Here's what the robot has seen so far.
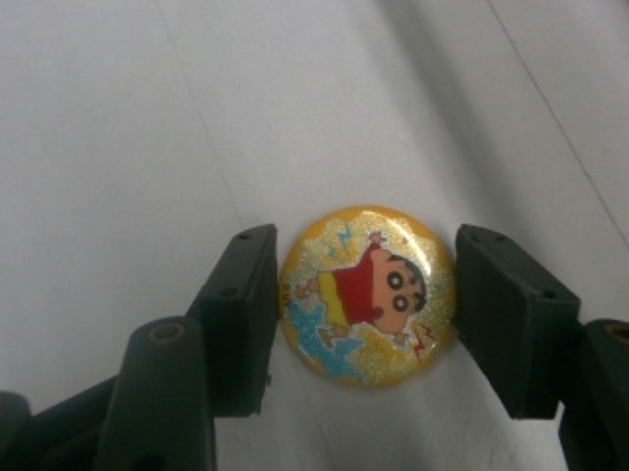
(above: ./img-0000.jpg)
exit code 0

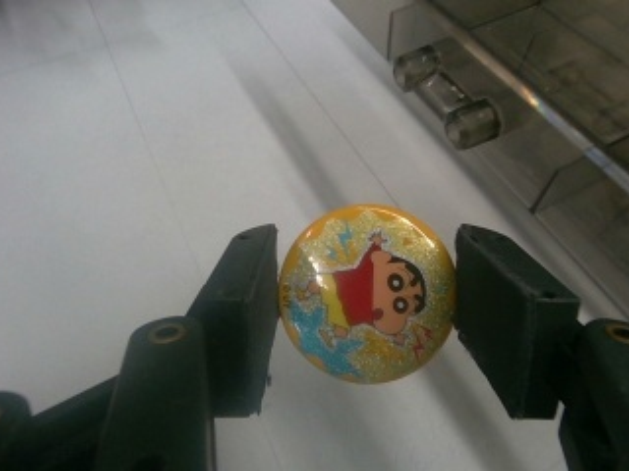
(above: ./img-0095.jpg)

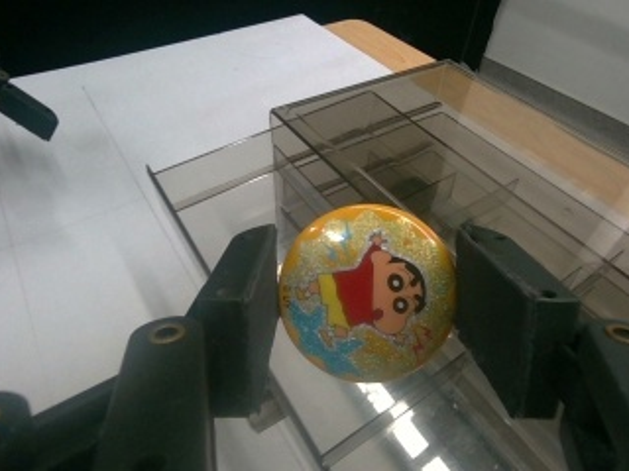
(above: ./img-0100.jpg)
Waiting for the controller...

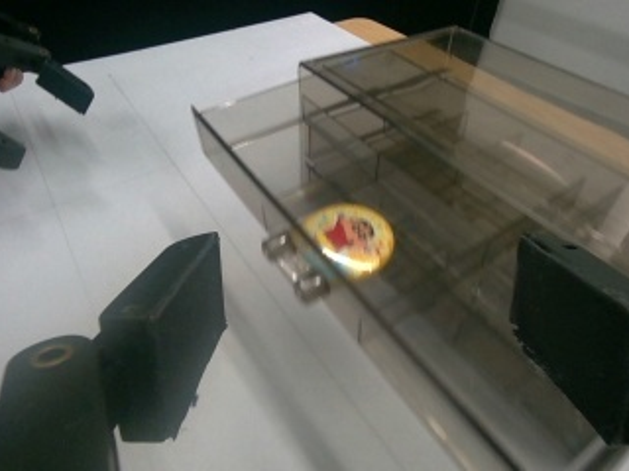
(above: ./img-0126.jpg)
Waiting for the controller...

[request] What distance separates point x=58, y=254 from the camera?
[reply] roughly 28.2 cm
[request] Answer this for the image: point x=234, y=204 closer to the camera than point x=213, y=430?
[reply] no
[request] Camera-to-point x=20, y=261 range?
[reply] roughly 27.8 cm
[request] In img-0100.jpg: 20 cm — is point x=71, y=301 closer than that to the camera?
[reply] no
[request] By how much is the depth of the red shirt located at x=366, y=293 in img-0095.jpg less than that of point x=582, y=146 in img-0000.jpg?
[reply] 3.0 cm
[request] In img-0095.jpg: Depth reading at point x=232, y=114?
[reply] roughly 23.1 cm
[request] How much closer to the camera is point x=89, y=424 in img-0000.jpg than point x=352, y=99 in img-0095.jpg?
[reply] 17.3 cm
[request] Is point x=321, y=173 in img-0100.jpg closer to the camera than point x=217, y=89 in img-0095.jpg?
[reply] yes
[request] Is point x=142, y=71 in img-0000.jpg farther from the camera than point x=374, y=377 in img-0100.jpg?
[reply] yes
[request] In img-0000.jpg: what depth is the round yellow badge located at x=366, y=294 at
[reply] roughly 8.6 cm
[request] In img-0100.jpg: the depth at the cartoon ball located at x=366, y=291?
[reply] roughly 8.5 cm
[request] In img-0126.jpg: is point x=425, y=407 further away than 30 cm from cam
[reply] no
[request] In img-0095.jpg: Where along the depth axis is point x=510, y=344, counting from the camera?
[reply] roughly 7.3 cm
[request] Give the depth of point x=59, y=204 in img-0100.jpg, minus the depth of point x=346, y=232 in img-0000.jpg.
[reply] 23.4 cm
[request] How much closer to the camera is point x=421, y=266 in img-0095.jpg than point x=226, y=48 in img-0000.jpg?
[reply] 3.9 cm
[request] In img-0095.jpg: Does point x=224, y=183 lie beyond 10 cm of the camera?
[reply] yes
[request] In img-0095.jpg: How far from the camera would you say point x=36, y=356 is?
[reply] roughly 16.4 cm
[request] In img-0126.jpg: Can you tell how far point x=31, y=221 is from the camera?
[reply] roughly 30.5 cm
